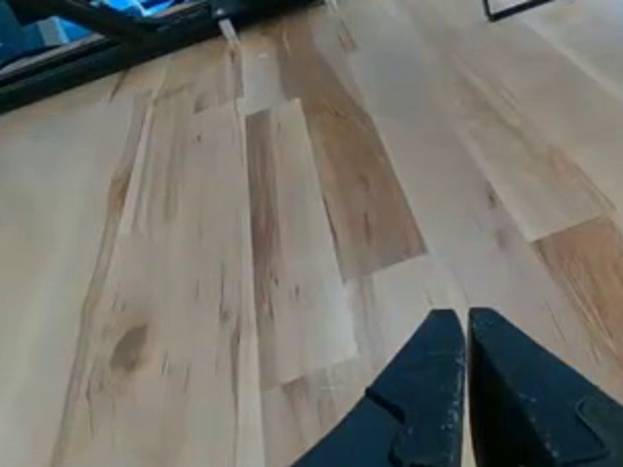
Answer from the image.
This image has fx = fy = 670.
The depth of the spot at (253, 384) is 289 millimetres.
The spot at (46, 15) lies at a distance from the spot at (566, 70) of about 575 millimetres.
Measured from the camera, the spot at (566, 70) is 403 millimetres away.
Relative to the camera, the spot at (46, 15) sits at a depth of 747 millimetres.
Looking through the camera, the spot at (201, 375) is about 305 millimetres away.
